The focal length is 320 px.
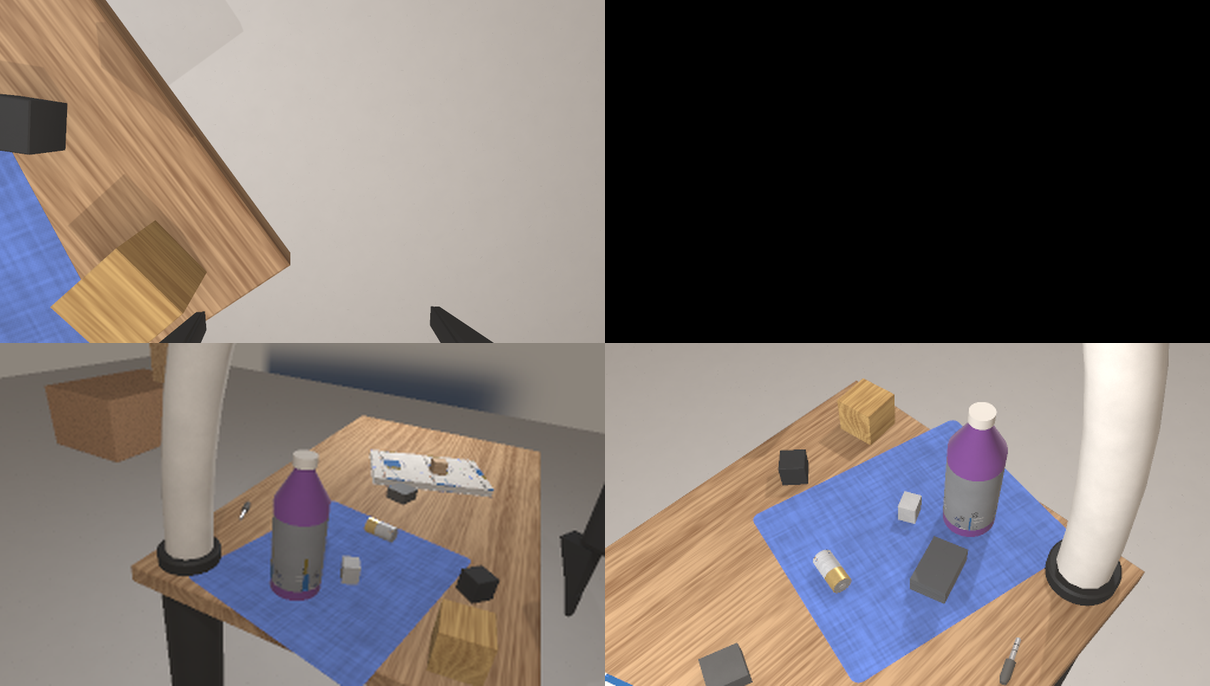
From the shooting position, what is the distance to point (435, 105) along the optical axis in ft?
3.23

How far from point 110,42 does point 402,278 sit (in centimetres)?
105.9

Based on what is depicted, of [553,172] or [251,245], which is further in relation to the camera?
[553,172]

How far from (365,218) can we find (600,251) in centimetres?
80.2

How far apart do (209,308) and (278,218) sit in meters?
0.76

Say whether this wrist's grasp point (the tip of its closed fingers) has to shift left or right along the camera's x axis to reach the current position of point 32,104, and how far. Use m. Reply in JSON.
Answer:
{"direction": "left", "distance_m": 0.180}

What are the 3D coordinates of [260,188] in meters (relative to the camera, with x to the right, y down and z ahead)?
(-0.133, 0.052, 1.009)

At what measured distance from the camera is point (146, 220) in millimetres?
255

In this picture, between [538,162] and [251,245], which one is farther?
[538,162]

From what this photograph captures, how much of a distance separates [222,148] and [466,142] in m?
0.76

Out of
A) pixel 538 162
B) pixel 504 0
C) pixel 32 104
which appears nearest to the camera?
pixel 32 104

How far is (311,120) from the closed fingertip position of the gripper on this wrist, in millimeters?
867

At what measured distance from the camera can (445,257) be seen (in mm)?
1062

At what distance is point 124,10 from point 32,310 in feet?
3.00

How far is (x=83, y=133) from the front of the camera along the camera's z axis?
243 millimetres

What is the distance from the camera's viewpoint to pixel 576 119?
1004 mm

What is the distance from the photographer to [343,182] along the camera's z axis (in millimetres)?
1013

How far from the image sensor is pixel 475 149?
1009mm

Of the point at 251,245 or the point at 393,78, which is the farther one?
the point at 393,78

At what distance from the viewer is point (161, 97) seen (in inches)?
9.47

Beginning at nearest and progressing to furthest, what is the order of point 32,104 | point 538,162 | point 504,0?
point 32,104 → point 504,0 → point 538,162

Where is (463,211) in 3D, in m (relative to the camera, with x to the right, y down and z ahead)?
(0.519, 0.128, 1.039)

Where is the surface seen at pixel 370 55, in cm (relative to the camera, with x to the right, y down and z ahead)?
(20.0, -34.4, 95.6)

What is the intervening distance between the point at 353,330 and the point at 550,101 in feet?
3.17

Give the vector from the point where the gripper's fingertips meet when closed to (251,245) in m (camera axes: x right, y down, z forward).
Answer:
(-0.048, -0.005, 0.117)

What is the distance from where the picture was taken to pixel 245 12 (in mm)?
928
